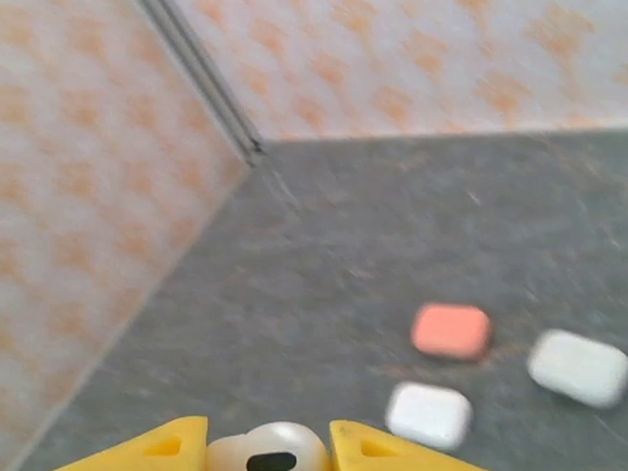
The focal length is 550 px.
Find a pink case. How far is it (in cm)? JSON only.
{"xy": [450, 330], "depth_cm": 44.7}
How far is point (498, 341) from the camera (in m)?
0.44
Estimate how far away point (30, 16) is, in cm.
67.8
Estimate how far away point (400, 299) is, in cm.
52.2
